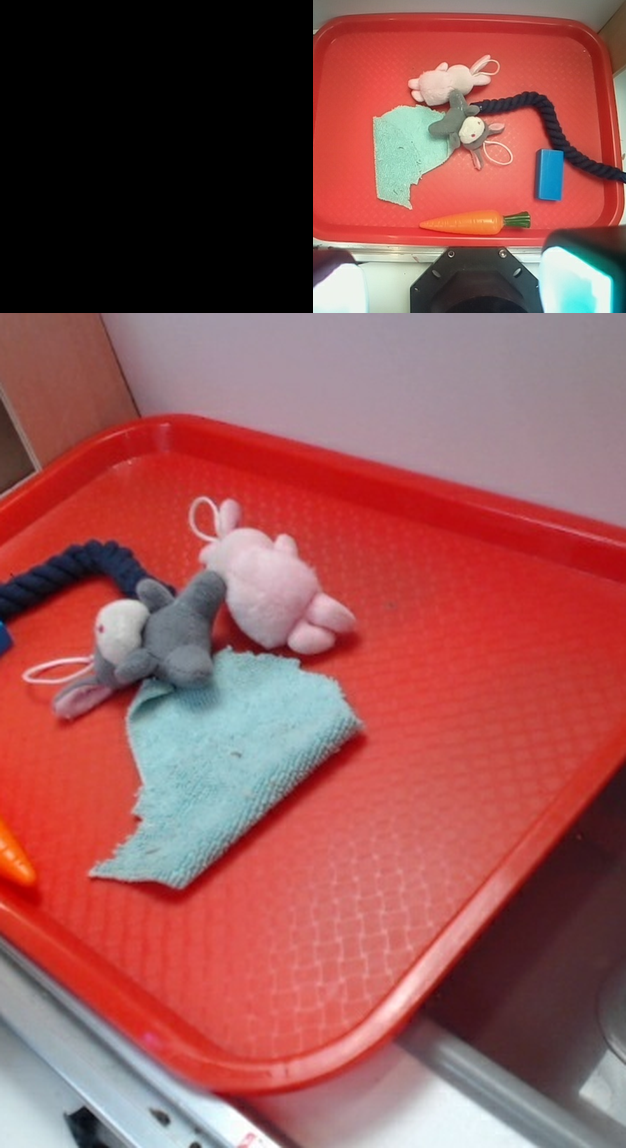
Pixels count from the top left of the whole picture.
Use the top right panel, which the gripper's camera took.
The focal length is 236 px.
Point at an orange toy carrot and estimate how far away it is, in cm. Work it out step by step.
Position in the image: (463, 222)
Edges: (421, 223), (529, 223)
Apparent span = 529 - 421 = 108 px
Actual span: about 12.6 cm
Depth = focal length * actual span / apparent span = 236 * 12.6 / 108 = 27.5 cm
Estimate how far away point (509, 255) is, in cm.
26.9
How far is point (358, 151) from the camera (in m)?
0.295
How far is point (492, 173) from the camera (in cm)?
29.5
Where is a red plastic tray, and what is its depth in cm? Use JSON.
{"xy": [453, 46], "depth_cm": 31.4}
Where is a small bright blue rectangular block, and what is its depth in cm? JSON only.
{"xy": [550, 174], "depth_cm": 28.1}
